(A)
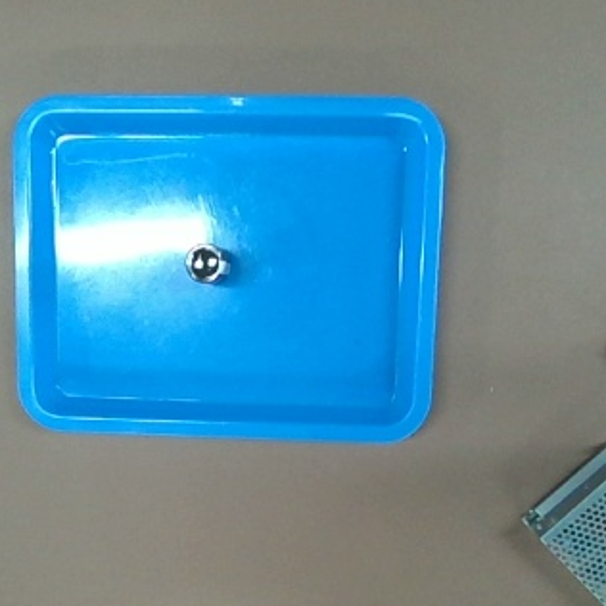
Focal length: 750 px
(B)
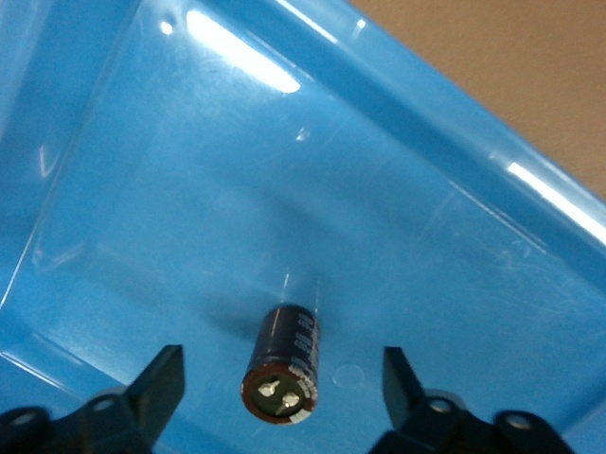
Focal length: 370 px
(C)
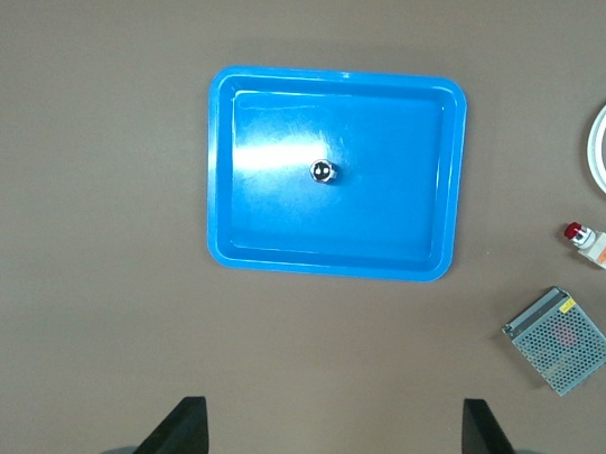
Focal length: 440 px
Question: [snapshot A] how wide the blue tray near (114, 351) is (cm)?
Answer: 33.6

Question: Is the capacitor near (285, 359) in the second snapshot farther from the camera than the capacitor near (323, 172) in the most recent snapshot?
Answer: No

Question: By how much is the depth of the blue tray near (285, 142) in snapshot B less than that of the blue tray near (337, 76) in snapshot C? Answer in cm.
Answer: 39.5

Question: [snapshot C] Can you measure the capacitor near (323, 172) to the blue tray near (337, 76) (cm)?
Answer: 12.3

